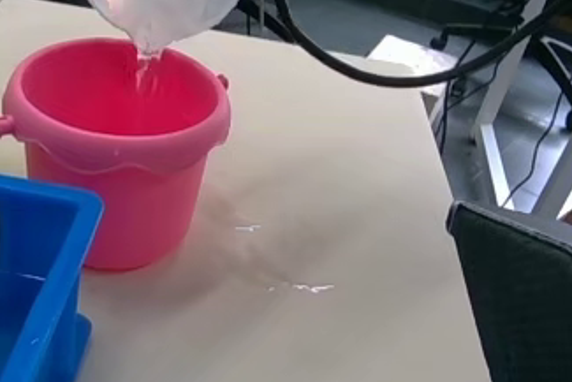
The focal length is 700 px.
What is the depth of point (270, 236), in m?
0.415
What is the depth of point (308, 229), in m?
0.425
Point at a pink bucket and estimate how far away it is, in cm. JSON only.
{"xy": [117, 157], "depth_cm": 30.4}
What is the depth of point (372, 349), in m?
0.345
